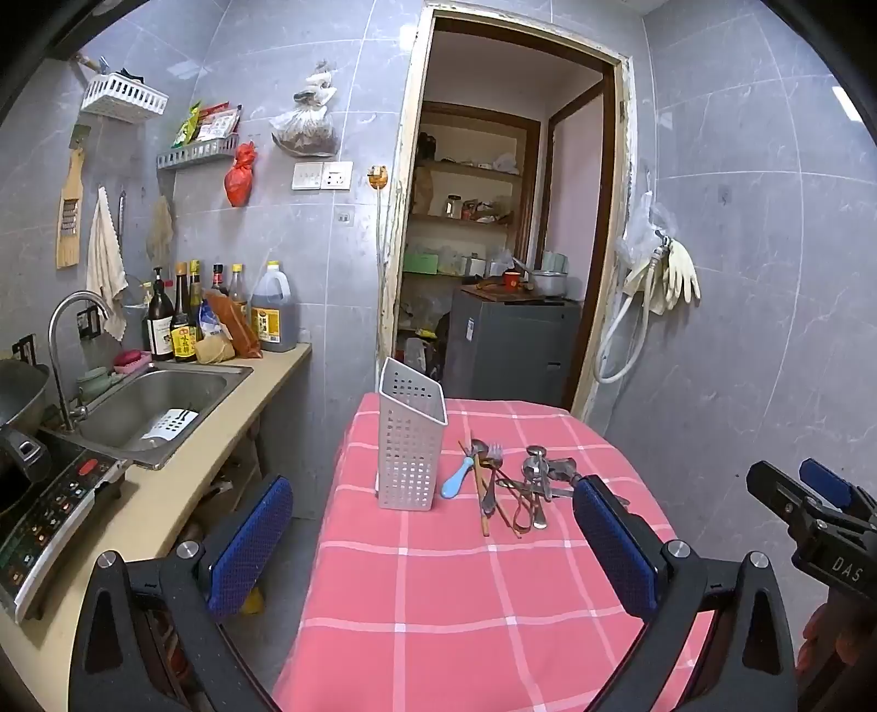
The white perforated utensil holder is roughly 78 millimetres across.
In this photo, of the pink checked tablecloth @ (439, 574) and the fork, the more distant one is the fork.
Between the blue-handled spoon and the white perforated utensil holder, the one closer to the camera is the white perforated utensil holder.
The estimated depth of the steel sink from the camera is 679 millimetres.
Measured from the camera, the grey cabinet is 1736 millimetres away.
